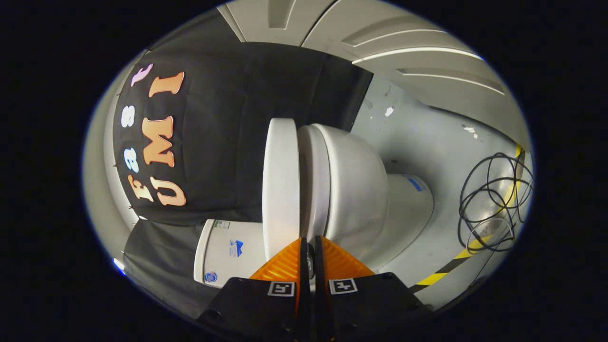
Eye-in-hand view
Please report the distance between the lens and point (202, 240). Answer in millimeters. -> It's 461 millimeters away.
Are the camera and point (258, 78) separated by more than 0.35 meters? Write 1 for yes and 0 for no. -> 1
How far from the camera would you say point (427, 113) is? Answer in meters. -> 0.446 meters or so.
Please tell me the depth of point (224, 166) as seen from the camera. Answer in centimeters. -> Approximately 103.4 centimeters.
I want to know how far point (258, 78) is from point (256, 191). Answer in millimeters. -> Around 1011 millimeters, point to point.
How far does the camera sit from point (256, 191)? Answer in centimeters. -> It's about 125.0 centimeters away.
